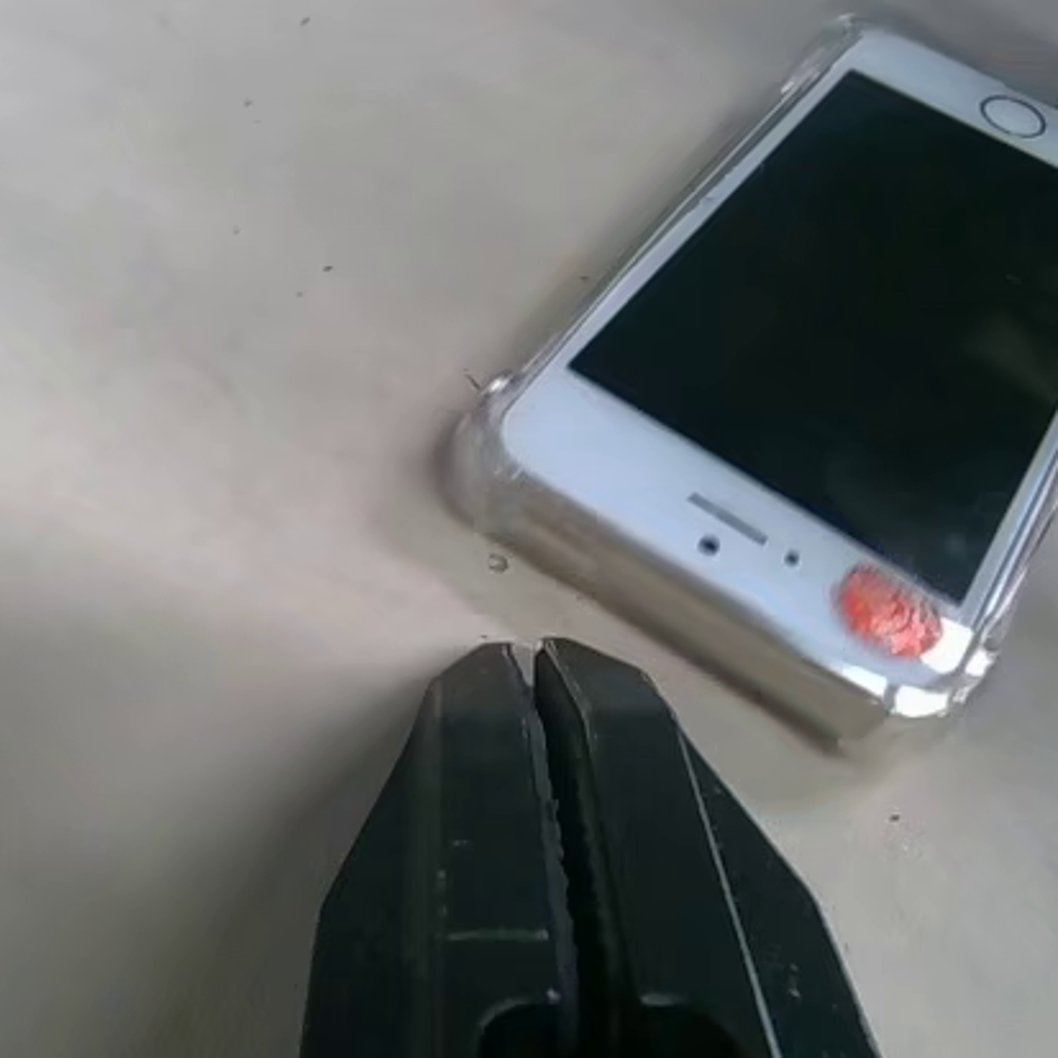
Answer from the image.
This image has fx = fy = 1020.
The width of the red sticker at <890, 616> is 1.0 centimetres.
